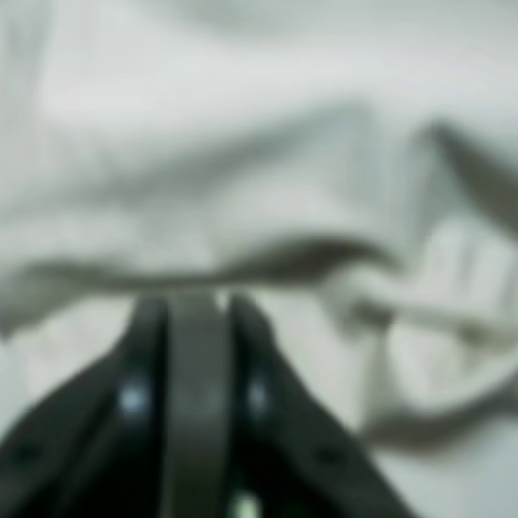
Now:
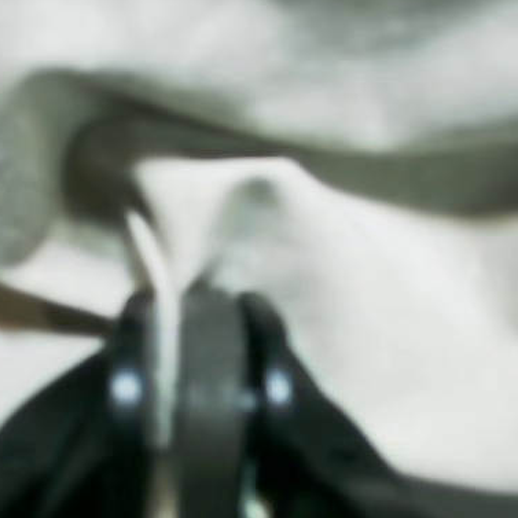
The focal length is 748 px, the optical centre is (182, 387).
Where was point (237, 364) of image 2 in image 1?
on the gripper
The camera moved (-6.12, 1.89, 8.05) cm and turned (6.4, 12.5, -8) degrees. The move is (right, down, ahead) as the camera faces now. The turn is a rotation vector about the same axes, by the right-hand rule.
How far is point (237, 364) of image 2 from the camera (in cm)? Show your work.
Match in image 1: it moves with the camera, so can't triangulate
Depth ≈ 9.9 cm
